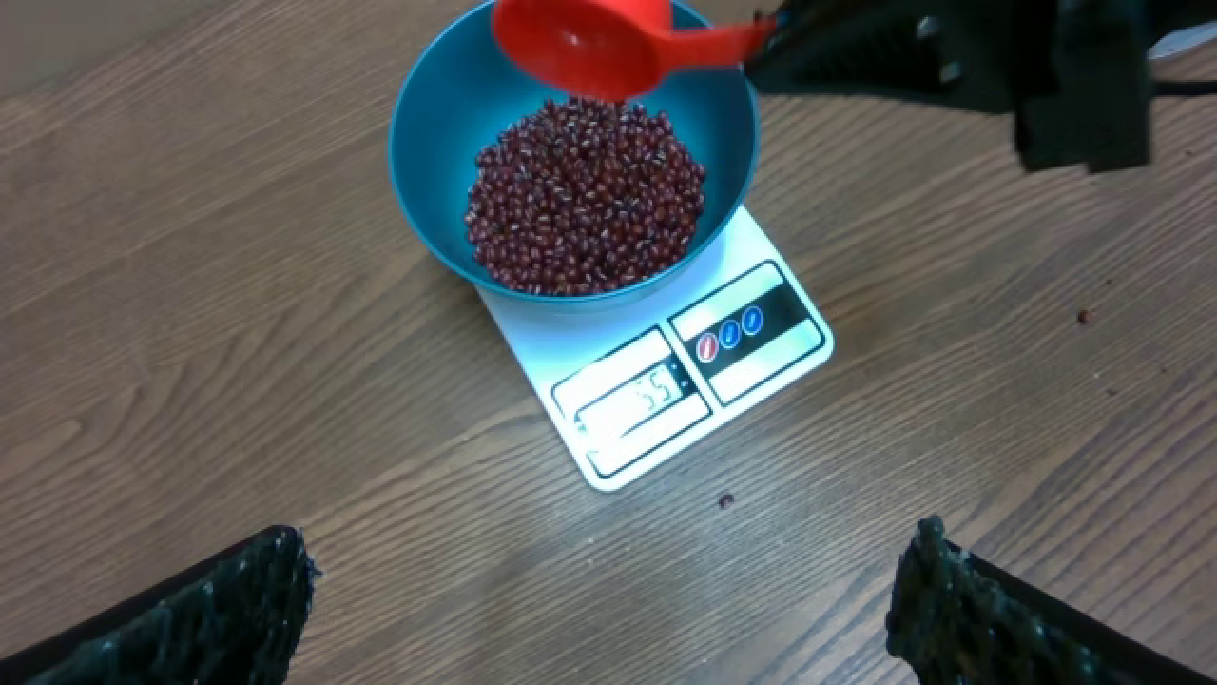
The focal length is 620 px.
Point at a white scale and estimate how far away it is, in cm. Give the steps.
Pixel: (649, 370)
Endpoints: (538, 396), (780, 257)
Size in pixels = √((780 − 538)² + (396 − 257)²) = 279 px
True size ≈ 15.1 cm
Distance from the camera = focal length × true size / size in pixels = 620 × 15.1 / 279 = 33.6 cm
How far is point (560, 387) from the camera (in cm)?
32.6
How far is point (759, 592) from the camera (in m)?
0.310
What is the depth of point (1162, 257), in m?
0.349
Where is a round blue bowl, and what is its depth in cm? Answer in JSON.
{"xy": [466, 96], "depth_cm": 31.9}
